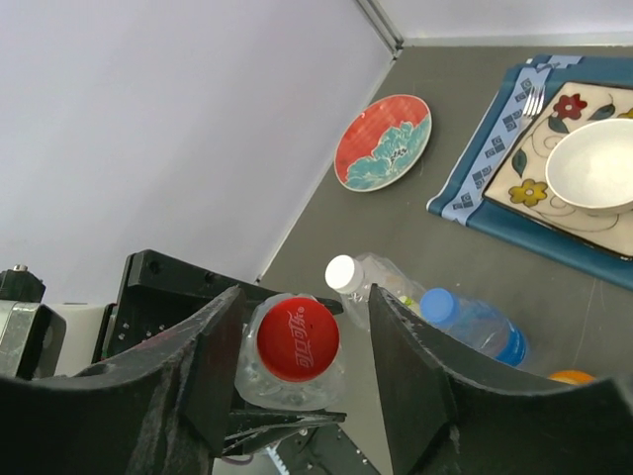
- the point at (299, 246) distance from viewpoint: 83.1 cm
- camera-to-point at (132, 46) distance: 63.3 cm
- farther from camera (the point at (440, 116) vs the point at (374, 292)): the point at (440, 116)
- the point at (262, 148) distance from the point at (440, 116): 36.7 cm
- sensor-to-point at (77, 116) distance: 62.5 cm
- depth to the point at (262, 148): 83.4 cm
